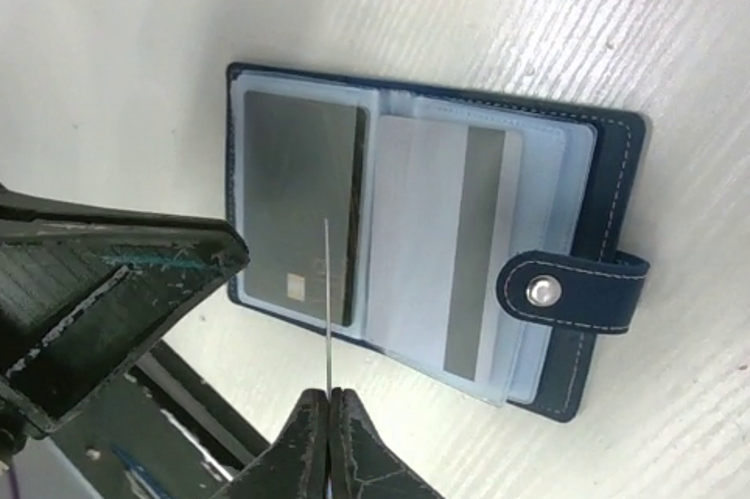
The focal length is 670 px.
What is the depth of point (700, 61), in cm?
17.7
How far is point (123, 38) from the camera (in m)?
0.302
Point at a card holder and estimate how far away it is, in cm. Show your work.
Pixel: (464, 184)
Edges: (411, 366), (448, 90)
Span in pixels = √((448 - 411)² + (366 - 90)²) = 278 px
Physical span ≈ 9.8 cm
Distance = focal length · physical span / span in pixels = 670 · 9.8 / 278 = 23.6 cm
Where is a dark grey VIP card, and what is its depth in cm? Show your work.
Pixel: (304, 134)
Edges: (289, 309), (305, 100)
Span in pixels = √((305 - 289)² + (309 - 100)²) = 210 px
Physical span ≈ 8.4 cm
Distance = focal length · physical span / span in pixels = 670 · 8.4 / 210 = 26.8 cm
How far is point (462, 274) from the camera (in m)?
0.226
